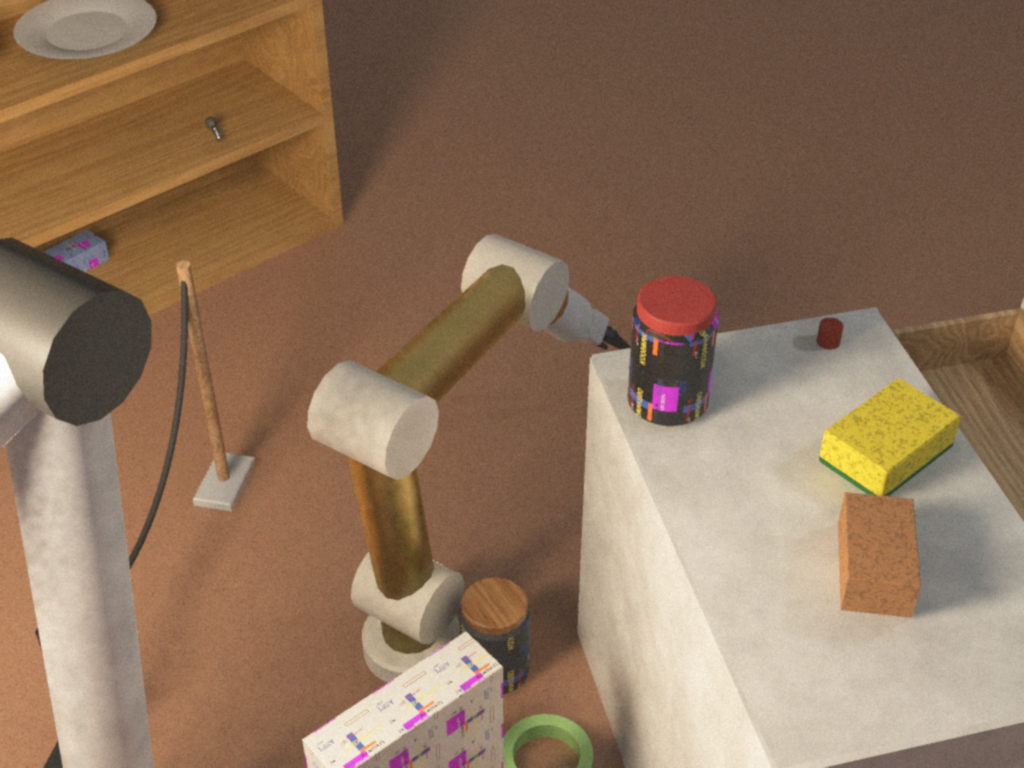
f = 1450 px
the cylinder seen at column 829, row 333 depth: 147cm
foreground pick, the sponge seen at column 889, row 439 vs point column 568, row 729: The sponge seen at column 889, row 439
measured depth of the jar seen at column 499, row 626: 163cm
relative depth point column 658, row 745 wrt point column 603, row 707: -23cm
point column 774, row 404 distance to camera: 143cm
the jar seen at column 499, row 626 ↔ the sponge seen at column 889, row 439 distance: 51cm
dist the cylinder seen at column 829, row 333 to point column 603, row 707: 53cm
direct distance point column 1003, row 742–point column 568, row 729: 59cm
